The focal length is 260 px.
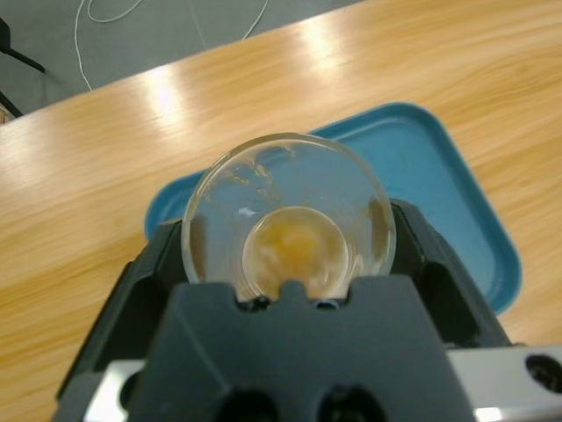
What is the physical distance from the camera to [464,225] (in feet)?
0.629

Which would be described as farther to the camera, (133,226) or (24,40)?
(24,40)

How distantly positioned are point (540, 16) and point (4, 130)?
20.83 inches

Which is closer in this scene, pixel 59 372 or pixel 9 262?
pixel 59 372

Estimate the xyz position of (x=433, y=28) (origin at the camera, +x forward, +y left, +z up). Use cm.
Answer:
(23.9, -13.6, 18.5)

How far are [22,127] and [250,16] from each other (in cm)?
137.2

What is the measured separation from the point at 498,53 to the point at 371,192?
0.809 ft

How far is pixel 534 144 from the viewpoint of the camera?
0.207 metres

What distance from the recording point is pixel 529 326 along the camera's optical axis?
17.5 centimetres

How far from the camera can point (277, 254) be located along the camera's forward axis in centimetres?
11.4

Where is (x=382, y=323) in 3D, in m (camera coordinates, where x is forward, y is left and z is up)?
(0.049, -0.018, -0.018)

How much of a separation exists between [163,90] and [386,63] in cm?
20.2

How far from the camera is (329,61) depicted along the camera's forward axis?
9.24 inches

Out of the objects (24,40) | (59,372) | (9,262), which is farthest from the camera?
(24,40)

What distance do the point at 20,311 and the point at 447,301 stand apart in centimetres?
28.0

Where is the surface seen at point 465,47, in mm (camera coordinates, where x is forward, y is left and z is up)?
(232, -163, 164)

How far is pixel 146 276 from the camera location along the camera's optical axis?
0.080 meters

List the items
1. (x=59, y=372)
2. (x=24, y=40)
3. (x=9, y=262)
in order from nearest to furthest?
(x=59, y=372)
(x=9, y=262)
(x=24, y=40)

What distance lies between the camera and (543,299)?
179mm

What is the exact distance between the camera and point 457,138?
211 millimetres

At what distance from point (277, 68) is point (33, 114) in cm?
23.1

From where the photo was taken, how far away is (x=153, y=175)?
215 millimetres

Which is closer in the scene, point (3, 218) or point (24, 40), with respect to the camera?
point (3, 218)
